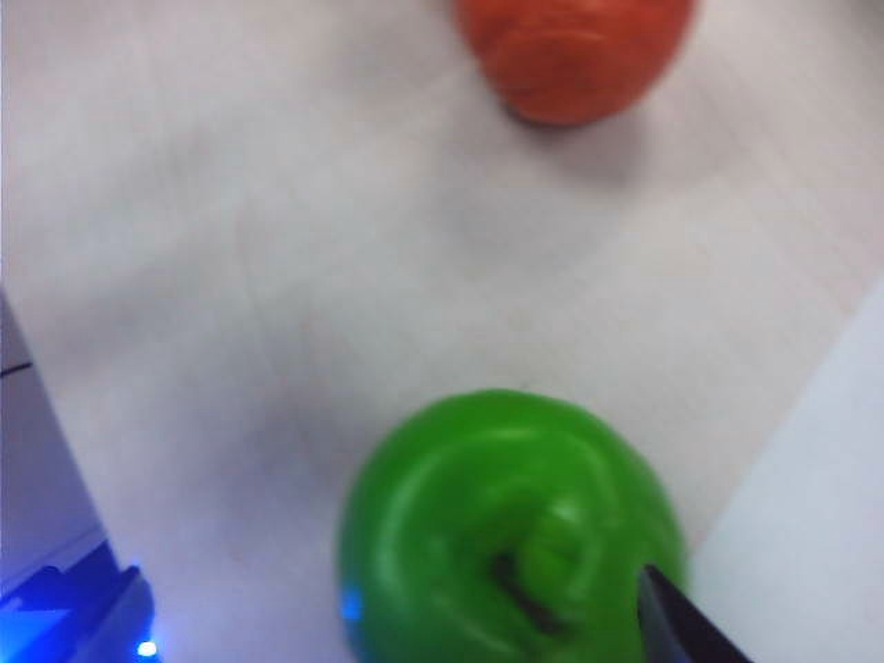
Input: What left-right shift would put the TCP in line with the orange-red fruit?
Output: Right 0.039 m
Input: gripper has to go right for the green apple?
Output: Yes
Input: What forward advance puts the fingertips level with the orange-red fruit?
Output: 0.131 m
Input: Up or down from the gripper's aim in the wrist cam: how far to the orange-red fruit?
Output: Up 0.053 m
Input: What's the along-axis gap between the gripper tips and the green apple?
Output: 0.027 m
